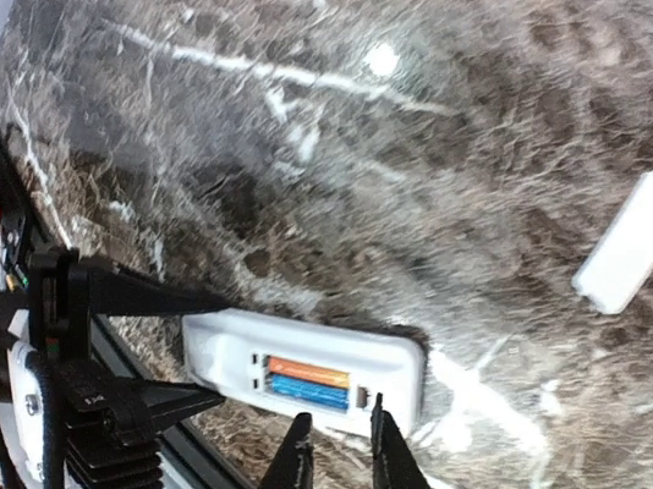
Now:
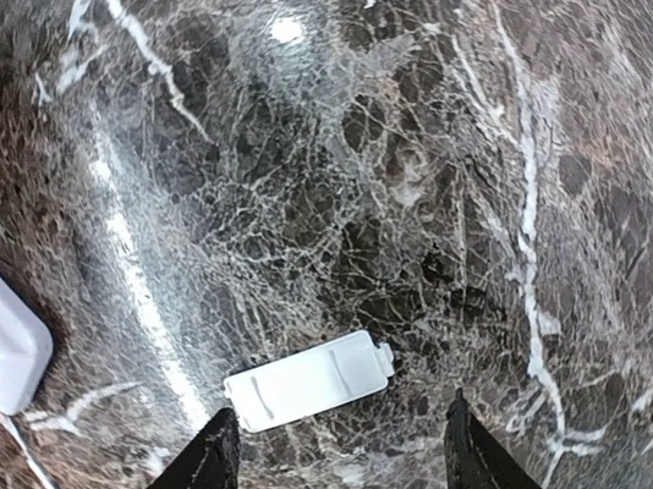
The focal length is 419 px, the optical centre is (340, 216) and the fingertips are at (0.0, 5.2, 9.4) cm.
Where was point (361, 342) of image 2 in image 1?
out of view
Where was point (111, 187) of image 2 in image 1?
[401, 196]
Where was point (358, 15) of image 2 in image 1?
out of view
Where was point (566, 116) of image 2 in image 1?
out of view
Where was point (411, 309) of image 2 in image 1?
out of view
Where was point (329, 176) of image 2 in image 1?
[550, 80]
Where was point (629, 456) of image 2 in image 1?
out of view
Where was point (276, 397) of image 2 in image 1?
[620, 269]
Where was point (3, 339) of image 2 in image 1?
[376, 367]
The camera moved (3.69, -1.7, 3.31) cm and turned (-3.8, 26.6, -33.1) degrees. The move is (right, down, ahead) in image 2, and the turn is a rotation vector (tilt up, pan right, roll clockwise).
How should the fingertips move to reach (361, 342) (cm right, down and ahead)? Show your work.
In image 1: out of view, so can't triangulate
Estimated depth: about 13.9 cm
Right of the camera = (x - centre x) * depth / focal length = (361 - 340) * 13.9 / 419 = 0.7 cm
Down from the camera = (y - centre y) * depth / focal length = (342 - 216) * 13.9 / 419 = 4.2 cm
Offset = (right, down, depth) - fingertips = (0.7, 4.2, 13.9) - (0.0, 5.2, 9.4) = (0.7, -1.0, 4.5) cm
Between the fingers? no
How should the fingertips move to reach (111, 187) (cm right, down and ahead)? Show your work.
In image 1: (401, 196)
Lens distortion: too large to triangulate
Estimated depth: about 14.0 cm
Right of the camera: about -8.5 cm
Down from the camera: about -1.1 cm
Offset = (right, down, depth) - fingertips = (-8.5, -1.1, 14.0) - (0.0, 5.2, 9.4) = (-8.5, -6.3, 4.6) cm
Between the fingers? no
